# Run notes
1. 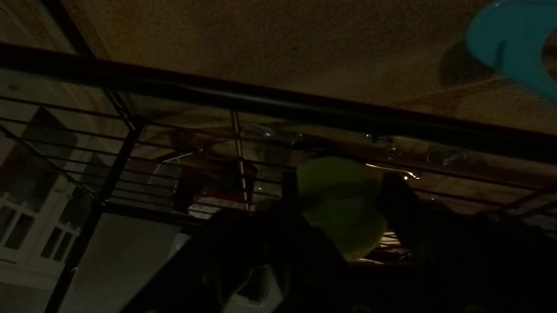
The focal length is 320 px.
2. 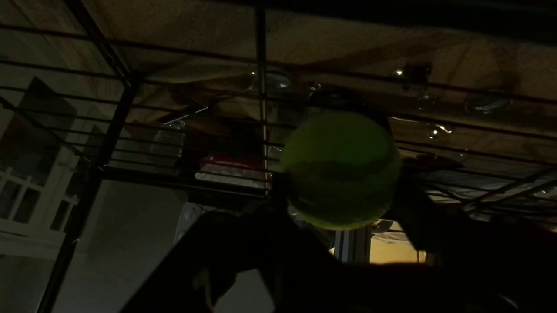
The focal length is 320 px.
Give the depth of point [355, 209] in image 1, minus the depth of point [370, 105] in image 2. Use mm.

-235

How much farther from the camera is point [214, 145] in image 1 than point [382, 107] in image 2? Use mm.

82

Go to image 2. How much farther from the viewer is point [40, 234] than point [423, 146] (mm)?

1538

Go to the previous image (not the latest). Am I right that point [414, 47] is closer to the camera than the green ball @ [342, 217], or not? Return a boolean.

False

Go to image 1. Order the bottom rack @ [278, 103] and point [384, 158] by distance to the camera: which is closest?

bottom rack @ [278, 103]

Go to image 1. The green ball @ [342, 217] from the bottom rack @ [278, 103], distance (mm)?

63

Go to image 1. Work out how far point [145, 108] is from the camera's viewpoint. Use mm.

427

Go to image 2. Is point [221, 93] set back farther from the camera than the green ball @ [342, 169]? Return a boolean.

True

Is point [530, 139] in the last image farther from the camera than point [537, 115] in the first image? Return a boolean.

True

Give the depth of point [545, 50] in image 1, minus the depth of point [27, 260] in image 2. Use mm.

-1892

